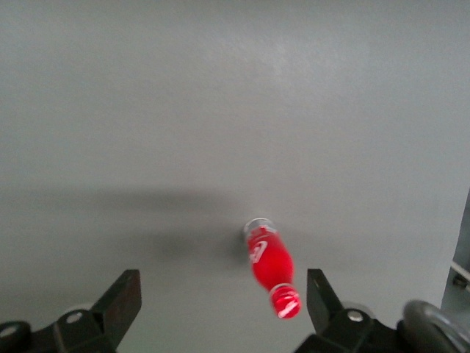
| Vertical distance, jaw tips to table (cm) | 27.8 |
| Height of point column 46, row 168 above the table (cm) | 0.0 |
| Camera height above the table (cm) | 42.0 |
